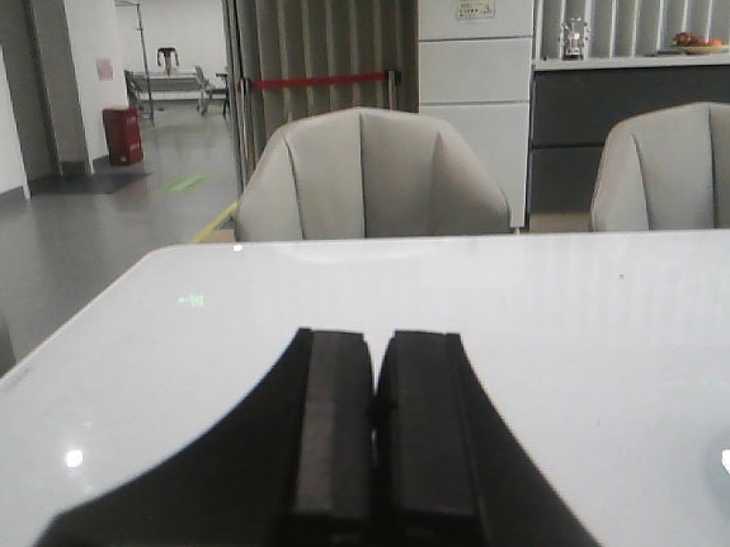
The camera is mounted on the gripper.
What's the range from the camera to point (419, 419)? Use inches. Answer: 3.5 in
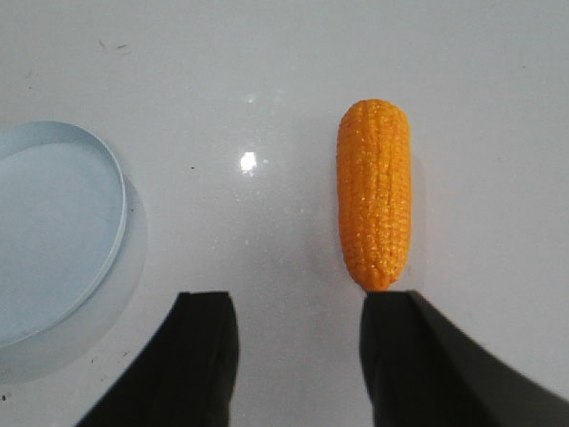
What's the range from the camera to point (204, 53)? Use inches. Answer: 16.5 in
